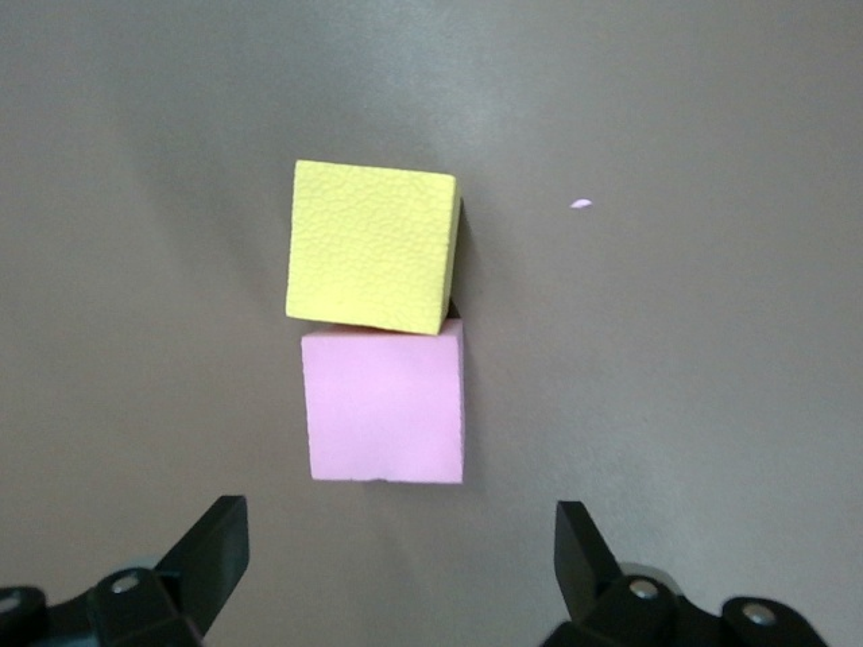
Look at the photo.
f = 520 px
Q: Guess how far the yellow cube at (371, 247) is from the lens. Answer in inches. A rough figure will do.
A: 8 inches
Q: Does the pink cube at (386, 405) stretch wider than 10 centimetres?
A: no
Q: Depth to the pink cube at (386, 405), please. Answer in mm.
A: 208 millimetres
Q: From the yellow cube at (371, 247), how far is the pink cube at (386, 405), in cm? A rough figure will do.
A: 6 centimetres
